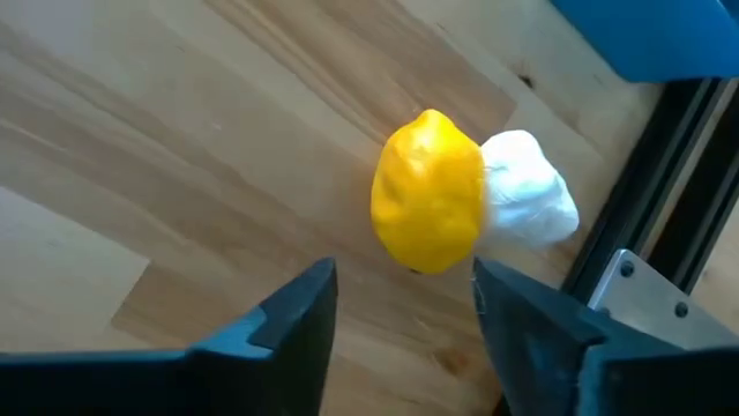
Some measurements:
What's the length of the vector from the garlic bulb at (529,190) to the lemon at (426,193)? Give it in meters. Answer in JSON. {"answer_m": 0.052}
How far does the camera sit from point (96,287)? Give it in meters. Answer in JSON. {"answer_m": 0.157}
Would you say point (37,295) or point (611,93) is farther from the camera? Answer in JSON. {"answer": "point (611,93)"}
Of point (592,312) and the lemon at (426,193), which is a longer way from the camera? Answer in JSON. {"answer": "lemon at (426,193)"}
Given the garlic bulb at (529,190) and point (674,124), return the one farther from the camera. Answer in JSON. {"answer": "point (674,124)"}
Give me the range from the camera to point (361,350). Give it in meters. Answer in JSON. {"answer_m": 0.197}
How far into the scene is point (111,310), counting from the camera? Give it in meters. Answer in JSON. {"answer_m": 0.159}
